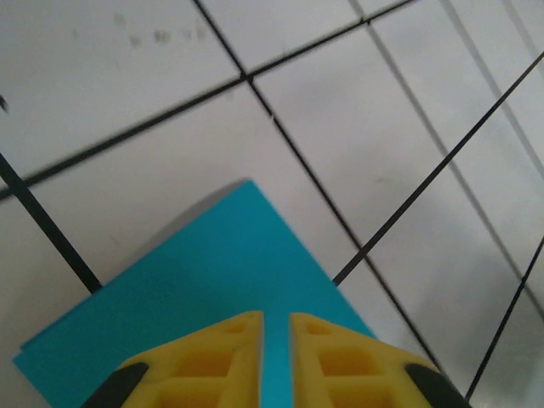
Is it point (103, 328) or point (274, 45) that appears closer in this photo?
point (103, 328)

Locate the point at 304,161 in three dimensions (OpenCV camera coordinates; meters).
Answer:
(0.016, -0.021, 0.160)

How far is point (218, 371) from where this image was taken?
7.3 centimetres

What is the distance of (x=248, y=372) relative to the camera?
6.1 cm

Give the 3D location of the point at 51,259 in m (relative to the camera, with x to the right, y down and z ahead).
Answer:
(-0.069, 0.017, 0.105)

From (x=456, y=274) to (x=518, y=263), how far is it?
0.222ft

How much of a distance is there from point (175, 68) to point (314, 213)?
0.09 meters

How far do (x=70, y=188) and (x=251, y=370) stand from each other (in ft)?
0.29

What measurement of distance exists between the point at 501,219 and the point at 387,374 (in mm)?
218

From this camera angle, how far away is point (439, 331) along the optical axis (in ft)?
0.58

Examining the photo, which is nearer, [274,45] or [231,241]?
[231,241]

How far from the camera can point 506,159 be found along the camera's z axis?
0.815ft

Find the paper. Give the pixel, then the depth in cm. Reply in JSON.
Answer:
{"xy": [204, 280], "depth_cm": 12.3}

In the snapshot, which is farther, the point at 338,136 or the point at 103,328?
the point at 338,136

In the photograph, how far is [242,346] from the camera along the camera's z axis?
0.233 ft

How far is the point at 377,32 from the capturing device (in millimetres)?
208

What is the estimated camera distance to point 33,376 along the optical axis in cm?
9.6

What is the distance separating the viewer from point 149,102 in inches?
5.15
